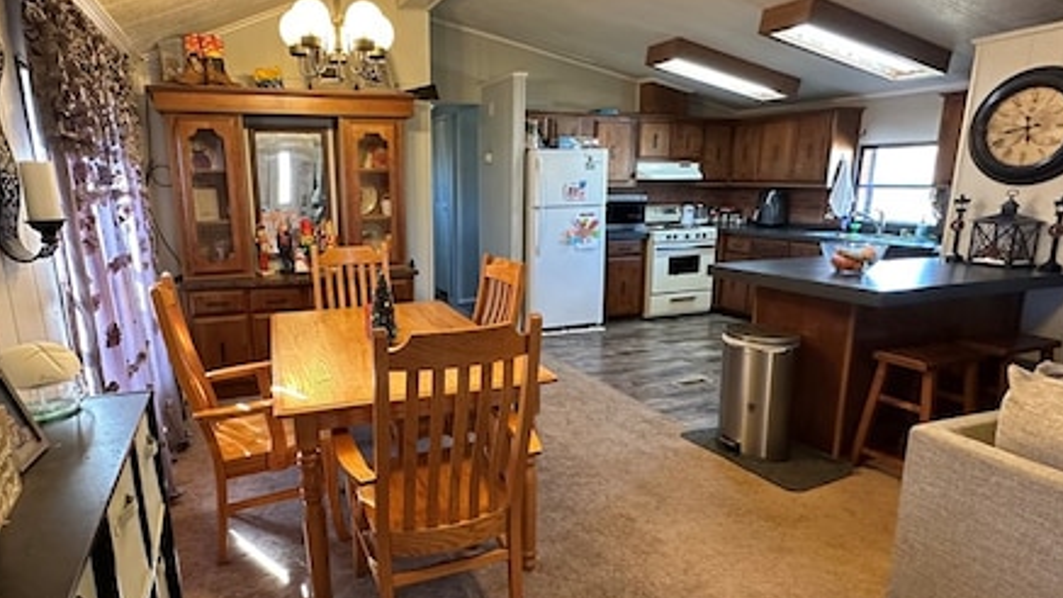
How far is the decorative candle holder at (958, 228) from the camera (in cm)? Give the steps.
Edge pixels: (963, 194), (952, 262)
Actual size ~ 40.2 cm
Size in pixels = sqrt((963 - 952)**2 + (262 - 194)**2) = 69 px
Focal length ~ 630 px
Distance = focal length * actual size / size in pixels = 630 * 40.2 / 69 = 367.0 cm
